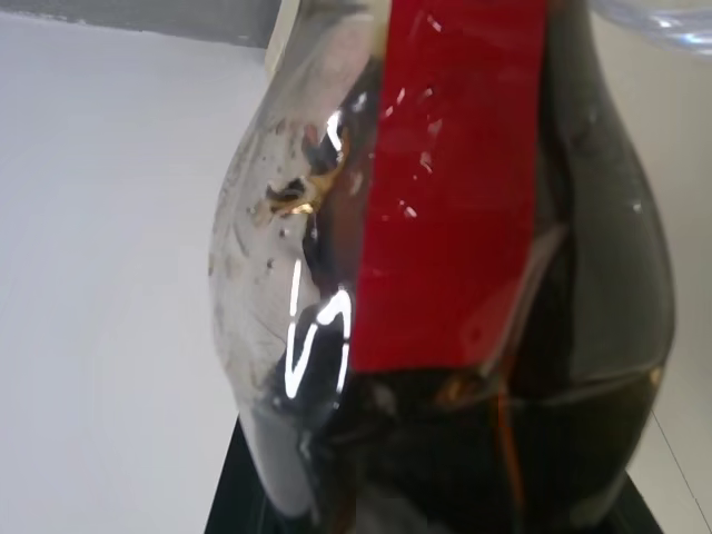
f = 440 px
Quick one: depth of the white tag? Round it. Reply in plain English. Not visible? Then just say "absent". absent
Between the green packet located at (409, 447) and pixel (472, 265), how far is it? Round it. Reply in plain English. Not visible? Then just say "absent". absent
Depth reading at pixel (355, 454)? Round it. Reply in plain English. The camera is 6 centimeters from pixel (355, 454).
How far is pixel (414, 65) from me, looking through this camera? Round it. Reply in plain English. I'd estimate 10 centimeters.
